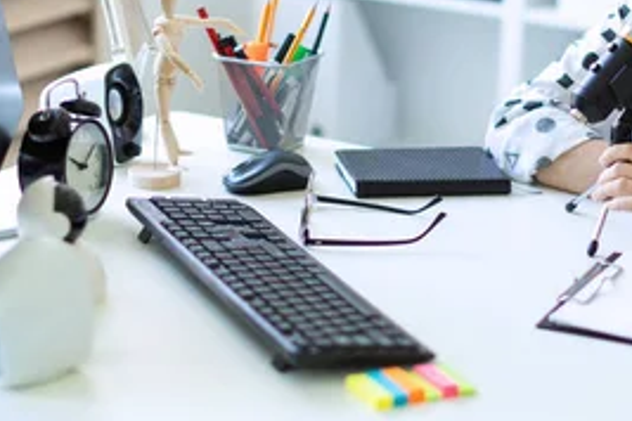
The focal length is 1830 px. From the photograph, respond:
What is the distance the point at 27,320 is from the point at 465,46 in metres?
2.43

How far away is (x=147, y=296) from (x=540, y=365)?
0.36 meters

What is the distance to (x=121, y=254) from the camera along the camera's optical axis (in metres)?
1.72

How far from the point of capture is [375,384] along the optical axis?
1.41m

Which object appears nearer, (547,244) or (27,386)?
(27,386)

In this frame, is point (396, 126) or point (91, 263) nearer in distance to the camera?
point (91, 263)

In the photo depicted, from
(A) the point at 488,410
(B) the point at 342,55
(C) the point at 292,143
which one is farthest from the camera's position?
(B) the point at 342,55

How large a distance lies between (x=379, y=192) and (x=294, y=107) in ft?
0.62

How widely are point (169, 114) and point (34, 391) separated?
627 millimetres

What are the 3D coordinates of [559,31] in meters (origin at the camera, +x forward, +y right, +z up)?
(3.44, 0.46, 0.34)

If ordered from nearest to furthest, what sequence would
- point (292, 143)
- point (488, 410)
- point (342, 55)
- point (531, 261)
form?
point (488, 410), point (531, 261), point (292, 143), point (342, 55)

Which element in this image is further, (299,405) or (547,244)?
(547,244)

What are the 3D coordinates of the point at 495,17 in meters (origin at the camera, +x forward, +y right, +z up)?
(3.49, 0.34, 0.37)

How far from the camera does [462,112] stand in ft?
12.4

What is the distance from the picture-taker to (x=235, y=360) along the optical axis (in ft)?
4.83

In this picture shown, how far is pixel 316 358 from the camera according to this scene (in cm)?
143

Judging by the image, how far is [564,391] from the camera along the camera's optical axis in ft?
4.65

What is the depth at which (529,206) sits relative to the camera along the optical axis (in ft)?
6.21

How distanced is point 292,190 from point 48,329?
21.8 inches

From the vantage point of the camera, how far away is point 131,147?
198cm

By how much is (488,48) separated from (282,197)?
1885 millimetres

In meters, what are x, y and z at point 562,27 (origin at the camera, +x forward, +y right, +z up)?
(3.34, 0.45, 0.34)

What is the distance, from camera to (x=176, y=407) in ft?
4.54
